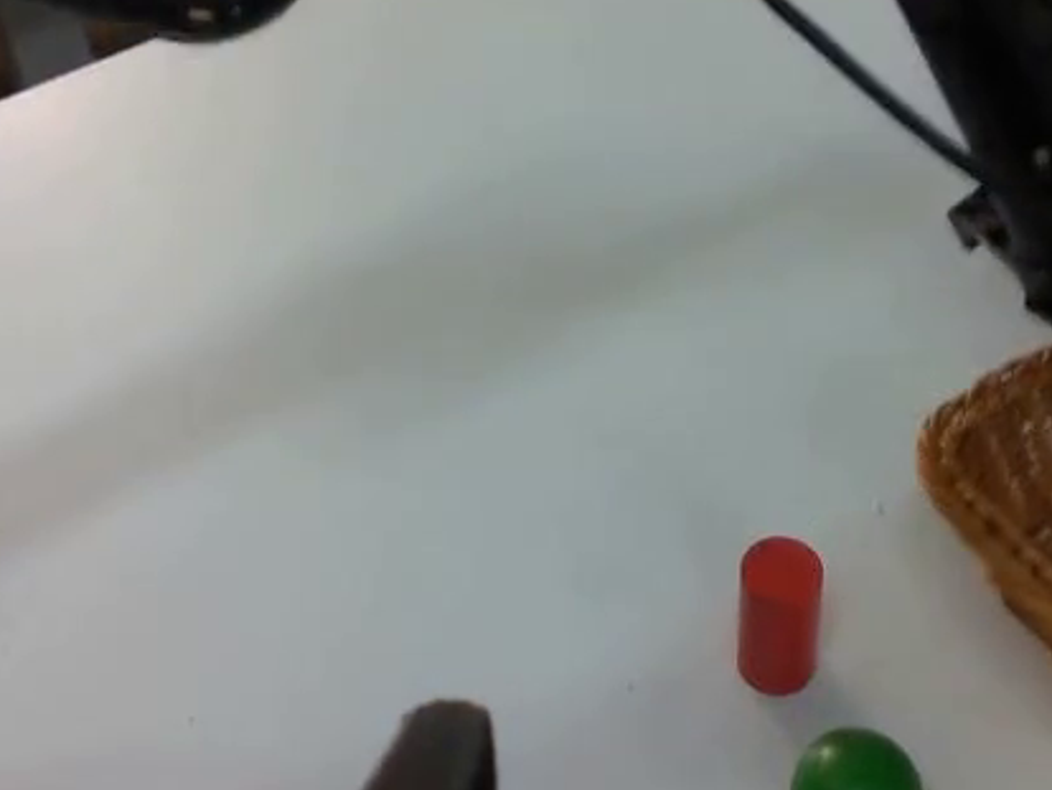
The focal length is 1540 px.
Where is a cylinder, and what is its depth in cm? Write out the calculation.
Location: (781, 570)
Endpoints: (741, 614), (820, 617)
Span in the image = √((820 − 741)² + (617 − 614)²) = 79 px
True span ≈ 2.8 cm
Depth = focal length × true span ÷ span in the image = 1540 × 2.8 ÷ 79 = 54.6 cm
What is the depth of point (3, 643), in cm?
60.9
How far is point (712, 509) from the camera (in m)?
0.637
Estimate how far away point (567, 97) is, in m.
0.839
